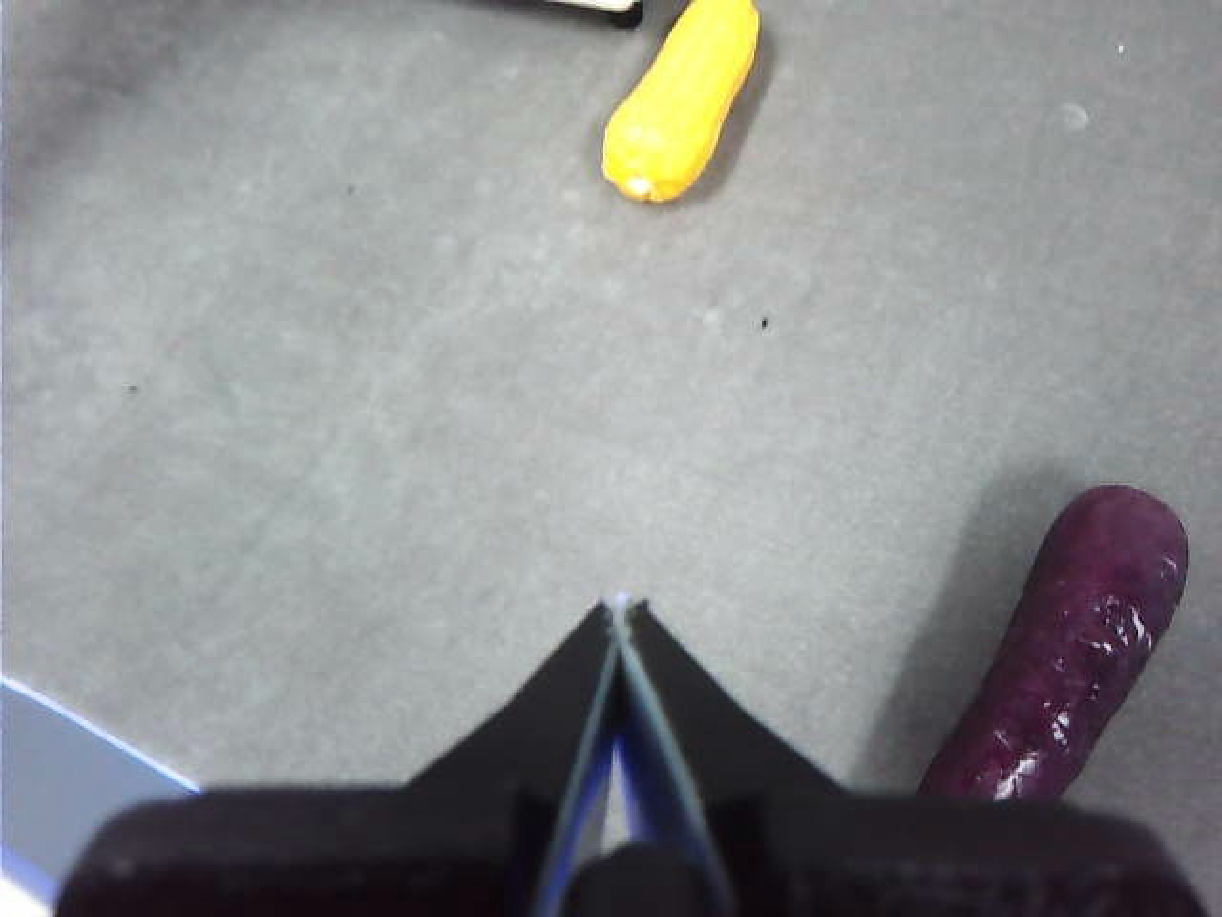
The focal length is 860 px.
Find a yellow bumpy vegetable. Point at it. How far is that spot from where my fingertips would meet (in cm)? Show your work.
Where the fingertips would meet: at (625, 622), depth ≈ 13.4 cm
Yellow bumpy vegetable: at (659, 142), depth ≈ 36.3 cm
Ahead = object depth - fingertip depth = 36.3 - 13.4 = 22.9 cm
Right of the fingertips ≈ 1.4 cm
Down from the fingertips ≈ -15.8 cm
Distance = √(ahead² + right² + down²) = √(22.9² + 1.4² + (-15.8)²) = 27.9 cm
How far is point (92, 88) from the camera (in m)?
0.467
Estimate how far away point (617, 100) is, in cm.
42.8
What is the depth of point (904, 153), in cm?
39.6
